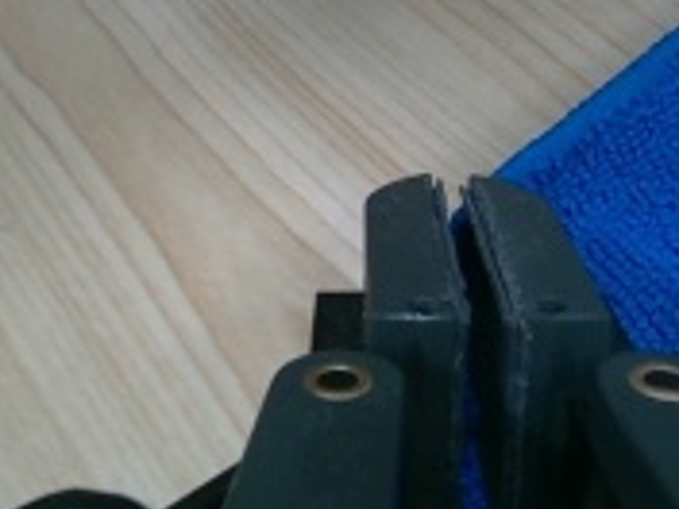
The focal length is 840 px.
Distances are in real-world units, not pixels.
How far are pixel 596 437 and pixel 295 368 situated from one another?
0.026 m

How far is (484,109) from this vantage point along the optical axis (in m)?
0.151

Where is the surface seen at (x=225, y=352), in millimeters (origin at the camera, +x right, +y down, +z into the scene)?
(-18, 16, 139)

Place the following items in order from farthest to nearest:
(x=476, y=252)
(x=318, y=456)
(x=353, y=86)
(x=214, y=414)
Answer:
(x=353, y=86), (x=214, y=414), (x=476, y=252), (x=318, y=456)

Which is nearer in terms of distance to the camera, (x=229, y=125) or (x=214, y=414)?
(x=214, y=414)

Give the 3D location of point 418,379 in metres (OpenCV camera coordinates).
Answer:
(0.007, 0.012, 0.079)

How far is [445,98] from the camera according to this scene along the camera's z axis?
0.154 metres

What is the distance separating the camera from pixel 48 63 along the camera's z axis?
17.4 cm

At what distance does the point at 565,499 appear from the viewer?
79 mm

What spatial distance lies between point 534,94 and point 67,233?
89 millimetres

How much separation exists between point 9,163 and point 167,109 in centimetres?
3.2

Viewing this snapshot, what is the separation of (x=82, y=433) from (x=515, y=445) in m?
0.082

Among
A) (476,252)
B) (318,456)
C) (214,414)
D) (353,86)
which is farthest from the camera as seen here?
(353,86)

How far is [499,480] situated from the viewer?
0.080 m

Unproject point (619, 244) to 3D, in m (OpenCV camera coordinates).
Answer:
(0.046, -0.002, 0.135)

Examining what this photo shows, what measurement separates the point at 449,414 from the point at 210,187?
8.6 centimetres

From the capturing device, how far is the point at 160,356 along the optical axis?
0.140m

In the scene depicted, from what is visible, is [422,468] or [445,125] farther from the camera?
[445,125]

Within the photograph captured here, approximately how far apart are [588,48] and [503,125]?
0.077 ft

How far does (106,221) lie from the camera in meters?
0.154

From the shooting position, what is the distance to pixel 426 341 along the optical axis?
0.078 meters

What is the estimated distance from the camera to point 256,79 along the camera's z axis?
0.537 ft
